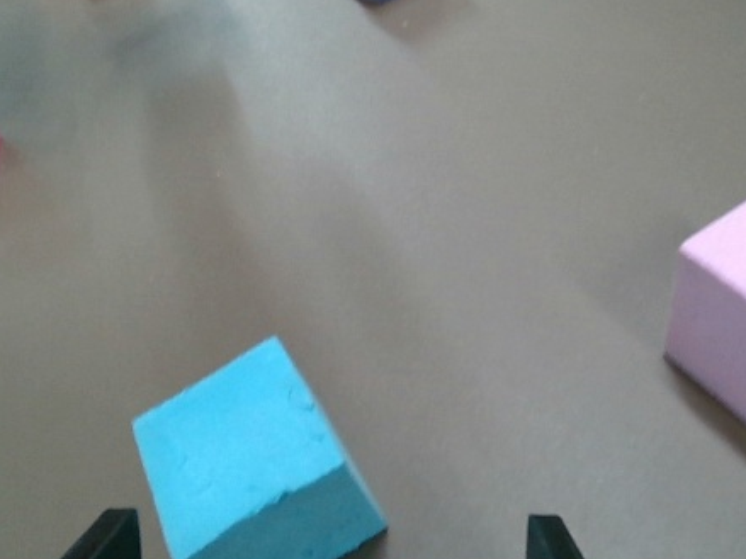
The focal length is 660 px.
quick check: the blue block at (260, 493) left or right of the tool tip left
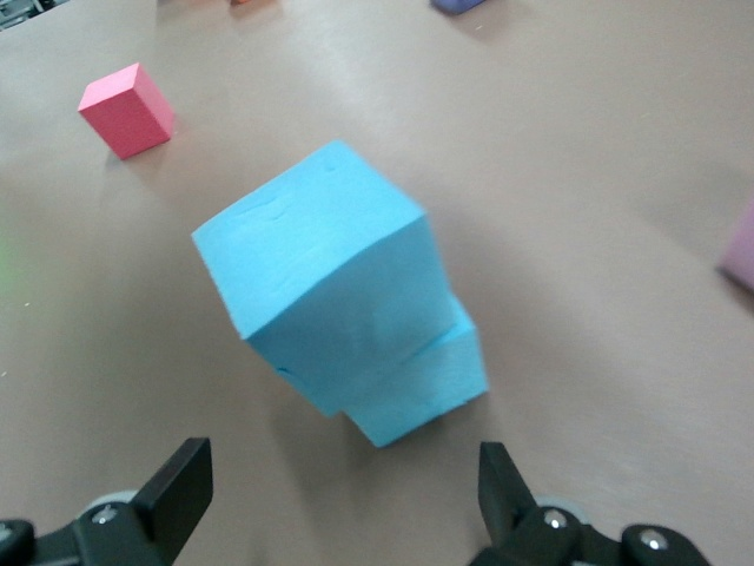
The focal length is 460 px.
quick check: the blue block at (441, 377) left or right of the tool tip right
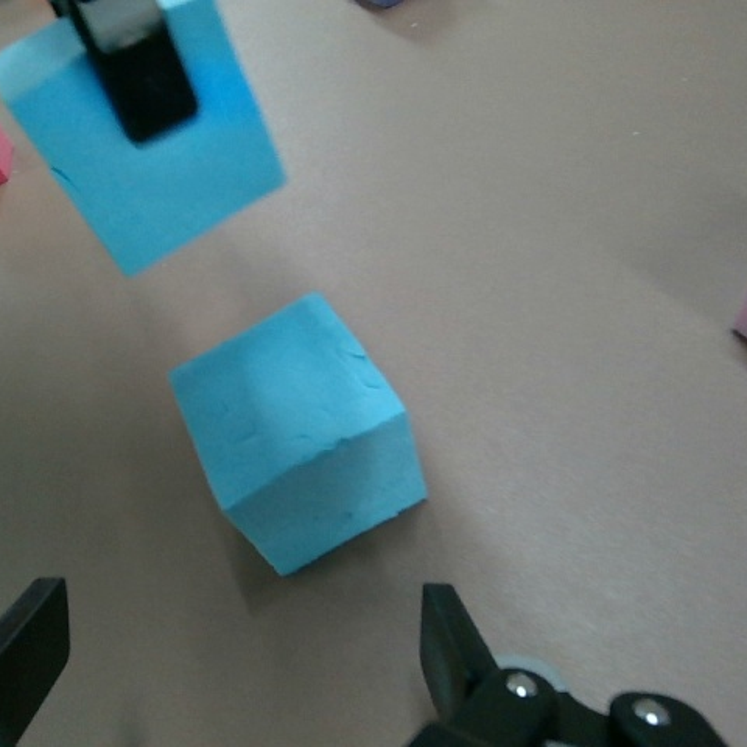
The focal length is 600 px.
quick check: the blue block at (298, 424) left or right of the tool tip right
